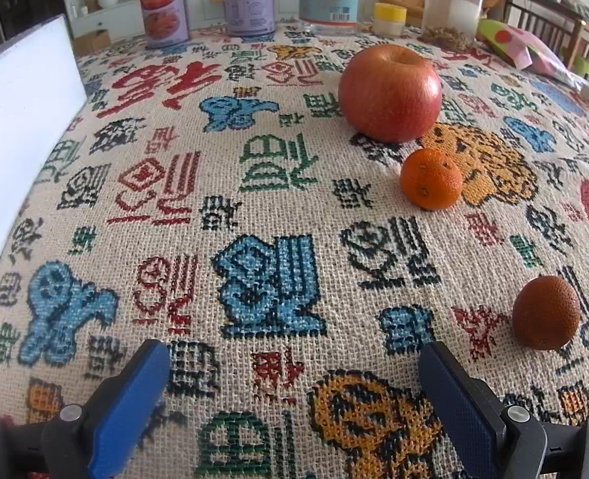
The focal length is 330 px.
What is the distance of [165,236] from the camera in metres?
0.148

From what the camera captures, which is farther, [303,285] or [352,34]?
[352,34]

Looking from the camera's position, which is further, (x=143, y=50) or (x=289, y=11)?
(x=289, y=11)

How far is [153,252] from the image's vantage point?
0.464 feet

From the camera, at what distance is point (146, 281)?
0.432 feet

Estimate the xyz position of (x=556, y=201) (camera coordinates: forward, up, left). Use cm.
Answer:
(17.1, 2.9, -18.1)

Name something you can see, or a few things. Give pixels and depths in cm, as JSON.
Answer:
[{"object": "tablecloth", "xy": [274, 180], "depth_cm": 17.3}]

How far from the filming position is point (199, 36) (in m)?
0.378

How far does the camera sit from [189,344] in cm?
11.4

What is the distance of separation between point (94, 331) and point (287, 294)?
84 millimetres

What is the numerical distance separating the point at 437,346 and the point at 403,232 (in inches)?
2.54

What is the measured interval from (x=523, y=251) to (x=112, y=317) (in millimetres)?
201

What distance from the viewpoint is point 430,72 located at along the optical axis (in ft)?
0.548

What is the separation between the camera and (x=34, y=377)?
98 millimetres

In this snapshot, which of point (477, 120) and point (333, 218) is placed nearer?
point (333, 218)

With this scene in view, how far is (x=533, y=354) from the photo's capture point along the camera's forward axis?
0.107 meters

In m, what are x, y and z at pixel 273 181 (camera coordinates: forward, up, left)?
(0.172, 0.031, 0.011)

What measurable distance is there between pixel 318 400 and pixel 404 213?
0.099 metres
